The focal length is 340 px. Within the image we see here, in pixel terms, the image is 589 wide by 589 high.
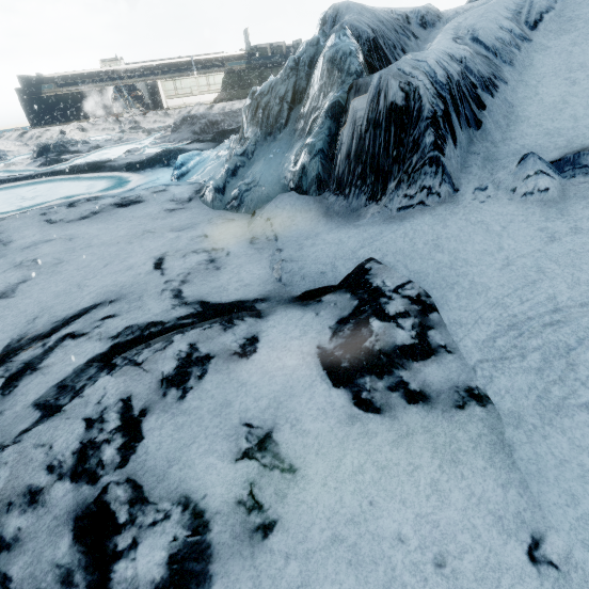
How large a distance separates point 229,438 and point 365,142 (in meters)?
6.32

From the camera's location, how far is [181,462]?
3.39 m

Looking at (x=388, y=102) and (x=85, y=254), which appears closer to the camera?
(x=388, y=102)

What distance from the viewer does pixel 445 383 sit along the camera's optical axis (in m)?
3.93

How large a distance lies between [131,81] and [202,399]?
1669 inches

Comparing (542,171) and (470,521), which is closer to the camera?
(470,521)

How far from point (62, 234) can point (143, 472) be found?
9493 millimetres

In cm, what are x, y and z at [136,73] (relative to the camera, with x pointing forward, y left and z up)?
(3512, 1714, 2391)

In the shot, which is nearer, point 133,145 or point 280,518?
point 280,518

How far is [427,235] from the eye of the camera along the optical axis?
5742 mm

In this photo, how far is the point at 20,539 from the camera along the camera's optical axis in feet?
9.76

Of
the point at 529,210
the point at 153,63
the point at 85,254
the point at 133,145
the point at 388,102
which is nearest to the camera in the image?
the point at 529,210

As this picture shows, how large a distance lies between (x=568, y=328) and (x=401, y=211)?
135 inches

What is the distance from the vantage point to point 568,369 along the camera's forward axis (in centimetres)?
365

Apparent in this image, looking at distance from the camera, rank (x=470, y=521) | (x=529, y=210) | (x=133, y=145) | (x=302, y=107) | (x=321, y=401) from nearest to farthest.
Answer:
(x=470, y=521)
(x=321, y=401)
(x=529, y=210)
(x=302, y=107)
(x=133, y=145)

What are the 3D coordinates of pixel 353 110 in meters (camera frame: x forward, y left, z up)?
(7.25, -1.26, 3.98)

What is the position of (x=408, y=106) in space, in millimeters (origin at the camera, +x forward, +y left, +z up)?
(6346, -2114, 3539)

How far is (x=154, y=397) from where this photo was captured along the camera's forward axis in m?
3.94

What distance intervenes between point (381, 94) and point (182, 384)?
6.31 m

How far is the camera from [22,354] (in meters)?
5.20

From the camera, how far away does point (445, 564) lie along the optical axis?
2762 millimetres

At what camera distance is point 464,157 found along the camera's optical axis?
253 inches

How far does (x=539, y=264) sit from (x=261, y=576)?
4.75 metres
